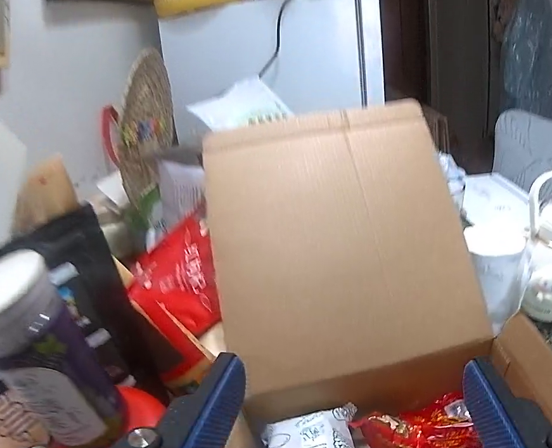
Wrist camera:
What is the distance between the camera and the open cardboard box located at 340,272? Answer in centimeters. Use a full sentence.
The open cardboard box located at 340,272 is at a depth of 32.1 centimeters.
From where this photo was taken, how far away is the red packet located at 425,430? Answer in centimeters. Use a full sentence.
The range from the camera to the red packet located at 425,430 is 26.3 centimeters.
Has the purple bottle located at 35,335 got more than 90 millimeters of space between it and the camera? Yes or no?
yes
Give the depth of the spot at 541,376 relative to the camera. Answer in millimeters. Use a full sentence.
The spot at 541,376 appears at a camera distance of 230 millimeters.
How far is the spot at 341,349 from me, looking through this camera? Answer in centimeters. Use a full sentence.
The camera sees the spot at 341,349 at a depth of 29.7 centimeters.
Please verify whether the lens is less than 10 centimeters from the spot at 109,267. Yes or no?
no
